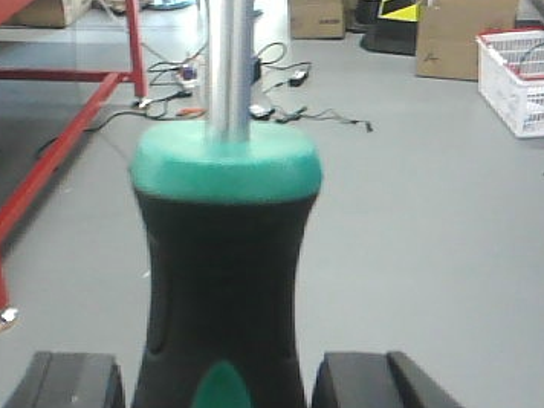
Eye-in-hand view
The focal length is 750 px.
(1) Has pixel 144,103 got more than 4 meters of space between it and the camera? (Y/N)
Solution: N
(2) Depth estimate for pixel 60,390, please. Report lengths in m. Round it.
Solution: 0.1 meters
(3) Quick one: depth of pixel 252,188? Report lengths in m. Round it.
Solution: 0.1 meters
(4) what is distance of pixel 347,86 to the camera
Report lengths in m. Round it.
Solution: 3.2 meters
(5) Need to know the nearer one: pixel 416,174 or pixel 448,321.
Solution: pixel 448,321
